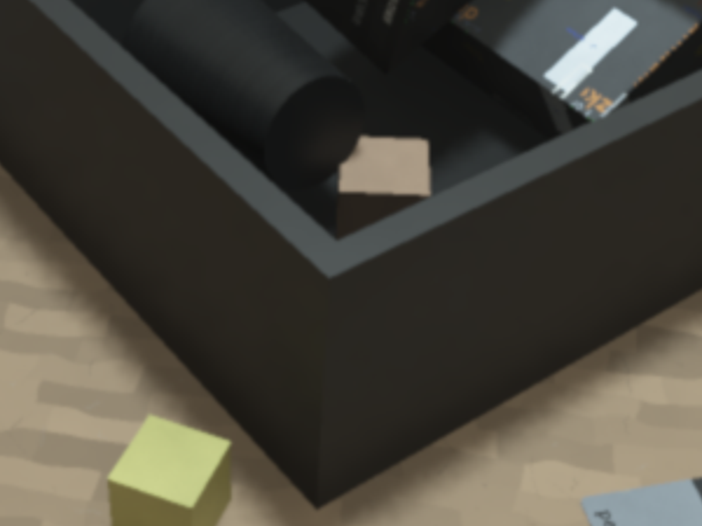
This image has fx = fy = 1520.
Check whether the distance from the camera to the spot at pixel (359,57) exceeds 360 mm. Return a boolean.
True
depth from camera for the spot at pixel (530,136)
759 mm
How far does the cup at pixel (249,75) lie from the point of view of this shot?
644 mm
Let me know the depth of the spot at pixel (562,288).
605 mm
